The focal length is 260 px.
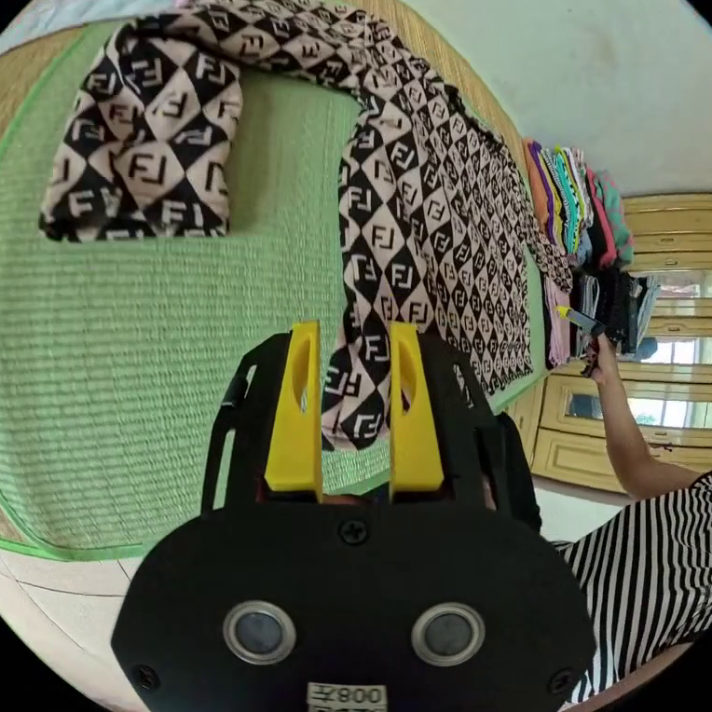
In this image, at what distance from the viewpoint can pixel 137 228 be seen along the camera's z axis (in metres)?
0.122

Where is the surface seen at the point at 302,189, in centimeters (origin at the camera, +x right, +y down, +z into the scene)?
(-4.7, -14.3, 19.5)

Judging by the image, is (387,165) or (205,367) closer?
(205,367)

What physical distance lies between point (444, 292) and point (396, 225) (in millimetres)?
126

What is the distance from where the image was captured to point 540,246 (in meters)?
0.667

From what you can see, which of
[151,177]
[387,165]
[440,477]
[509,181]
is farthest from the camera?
[509,181]

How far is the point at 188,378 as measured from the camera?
0.502 ft

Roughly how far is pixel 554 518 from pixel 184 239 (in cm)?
215.9

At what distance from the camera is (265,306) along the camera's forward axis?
7.29 inches

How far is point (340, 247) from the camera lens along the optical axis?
22.5 cm

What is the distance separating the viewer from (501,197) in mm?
470

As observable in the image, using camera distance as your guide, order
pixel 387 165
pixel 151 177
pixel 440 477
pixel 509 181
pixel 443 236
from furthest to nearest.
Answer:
pixel 509 181, pixel 443 236, pixel 387 165, pixel 151 177, pixel 440 477

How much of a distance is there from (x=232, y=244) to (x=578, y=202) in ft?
3.604

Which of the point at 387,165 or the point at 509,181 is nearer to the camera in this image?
the point at 387,165

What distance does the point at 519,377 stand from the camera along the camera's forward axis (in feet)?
1.870

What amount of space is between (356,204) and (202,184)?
0.142m

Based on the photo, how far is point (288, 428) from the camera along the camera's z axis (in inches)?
3.02

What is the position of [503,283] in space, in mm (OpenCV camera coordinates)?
(306, -144, 476)

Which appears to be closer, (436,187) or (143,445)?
(143,445)

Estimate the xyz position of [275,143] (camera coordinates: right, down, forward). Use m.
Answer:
(-0.070, -0.180, 0.170)

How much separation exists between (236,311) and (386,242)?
157mm

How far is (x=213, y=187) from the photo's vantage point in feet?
0.465

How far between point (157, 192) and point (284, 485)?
18.7cm
